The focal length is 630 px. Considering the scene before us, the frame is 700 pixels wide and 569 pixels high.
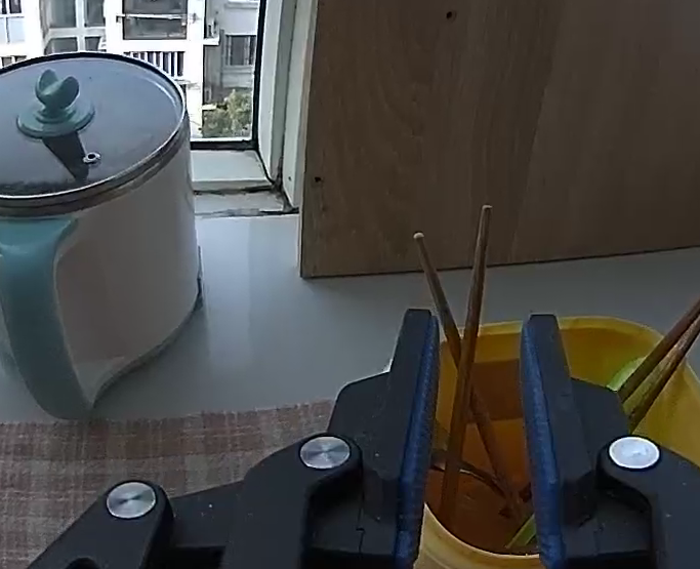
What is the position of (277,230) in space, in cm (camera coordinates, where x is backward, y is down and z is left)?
(-52.3, -4.4, 6.1)

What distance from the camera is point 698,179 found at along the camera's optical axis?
0.512 metres

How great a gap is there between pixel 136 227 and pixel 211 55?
0.759 feet

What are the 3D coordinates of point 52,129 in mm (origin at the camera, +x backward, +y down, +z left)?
(-325, -79, 173)

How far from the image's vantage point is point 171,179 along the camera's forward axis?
13.67 inches

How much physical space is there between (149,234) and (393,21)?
202 millimetres

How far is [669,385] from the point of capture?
10.62 inches

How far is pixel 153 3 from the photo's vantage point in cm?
45.8

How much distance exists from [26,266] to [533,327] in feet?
0.824

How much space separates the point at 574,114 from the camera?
44.5 cm

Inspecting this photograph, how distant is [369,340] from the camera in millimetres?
449

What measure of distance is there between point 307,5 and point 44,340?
263 mm

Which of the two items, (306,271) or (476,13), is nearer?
(476,13)

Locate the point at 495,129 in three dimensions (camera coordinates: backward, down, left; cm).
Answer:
(-44.1, -11.2, -10.5)

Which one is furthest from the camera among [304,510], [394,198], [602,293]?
[602,293]

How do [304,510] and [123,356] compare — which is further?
[123,356]

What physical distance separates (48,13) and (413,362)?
48.3cm

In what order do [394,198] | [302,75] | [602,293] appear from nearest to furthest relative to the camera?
[302,75], [394,198], [602,293]

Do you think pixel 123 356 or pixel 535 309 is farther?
pixel 535 309

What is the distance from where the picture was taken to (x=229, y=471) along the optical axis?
360mm

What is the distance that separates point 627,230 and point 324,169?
0.932 feet

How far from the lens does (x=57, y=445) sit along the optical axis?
35.3cm

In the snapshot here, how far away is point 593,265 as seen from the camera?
1.749 feet
